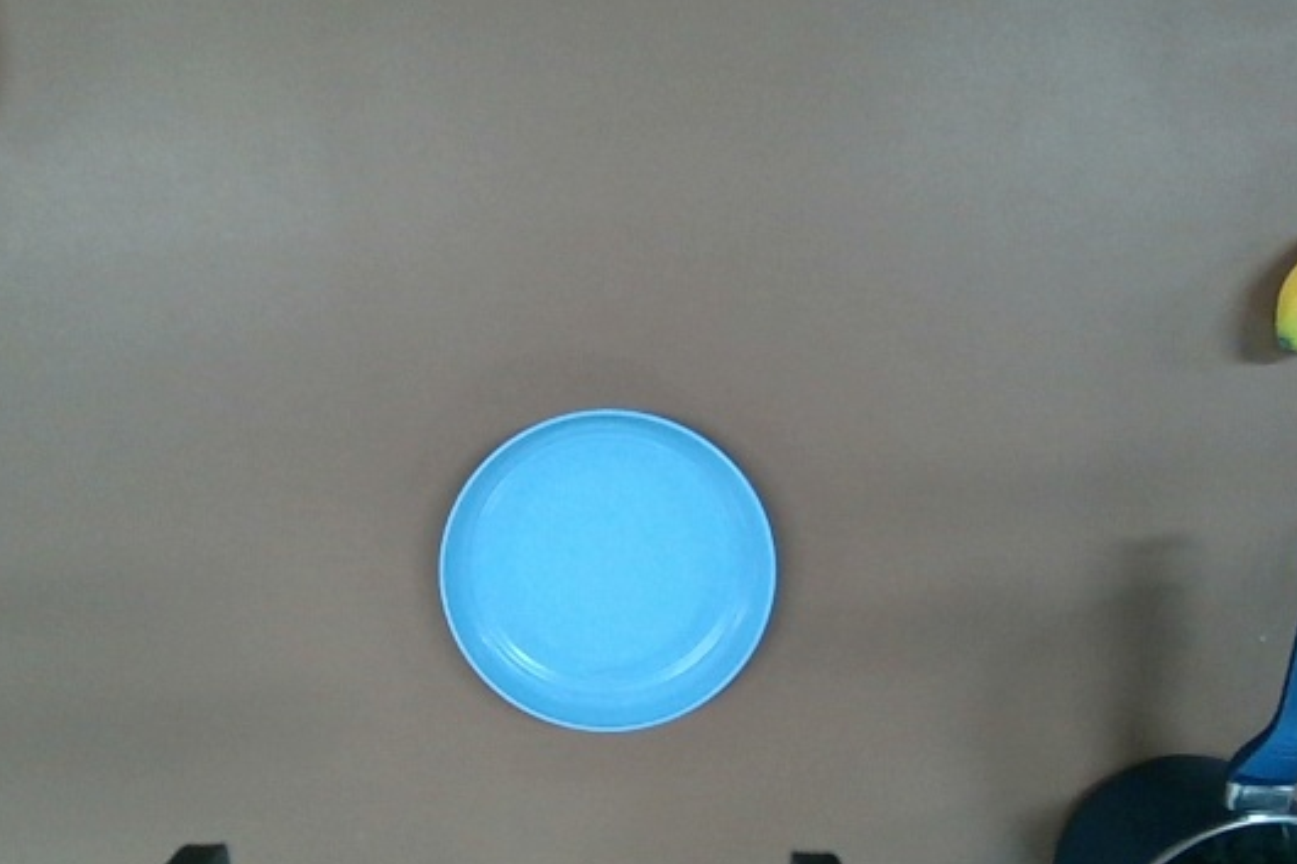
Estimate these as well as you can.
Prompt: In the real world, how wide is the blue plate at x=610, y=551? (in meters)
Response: 0.197 m

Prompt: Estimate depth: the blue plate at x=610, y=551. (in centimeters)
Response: 56.9 cm

